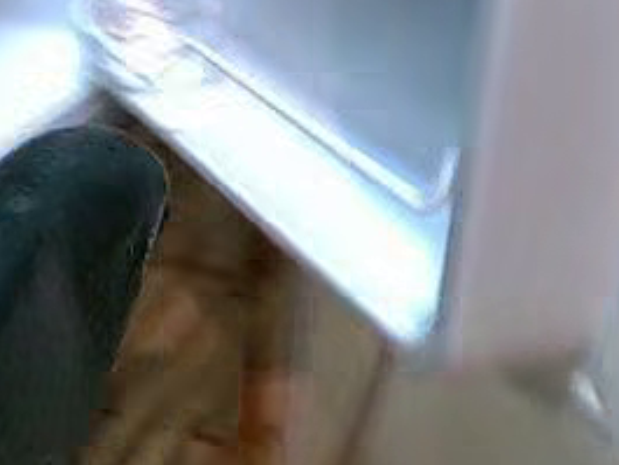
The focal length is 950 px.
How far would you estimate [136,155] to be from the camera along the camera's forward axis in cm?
9.7

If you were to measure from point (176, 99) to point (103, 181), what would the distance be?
0.378m

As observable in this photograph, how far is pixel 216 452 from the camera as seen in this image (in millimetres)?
737

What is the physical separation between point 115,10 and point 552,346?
0.265 metres

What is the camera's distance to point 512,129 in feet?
0.794

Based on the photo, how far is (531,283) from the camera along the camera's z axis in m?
0.270

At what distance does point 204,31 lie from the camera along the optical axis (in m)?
0.476

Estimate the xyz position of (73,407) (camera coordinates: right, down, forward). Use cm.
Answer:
(-2.0, 1.4, 8.4)

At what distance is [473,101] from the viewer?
0.790ft

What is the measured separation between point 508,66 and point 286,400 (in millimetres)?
592

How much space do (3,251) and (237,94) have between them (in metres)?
0.391

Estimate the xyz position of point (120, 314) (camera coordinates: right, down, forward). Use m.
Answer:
(-0.018, 0.008, 0.096)

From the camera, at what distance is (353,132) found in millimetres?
413

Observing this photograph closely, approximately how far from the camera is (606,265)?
0.271 metres

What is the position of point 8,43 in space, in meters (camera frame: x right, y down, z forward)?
(-0.145, -0.092, 0.460)

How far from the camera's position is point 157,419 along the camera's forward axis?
0.650 metres
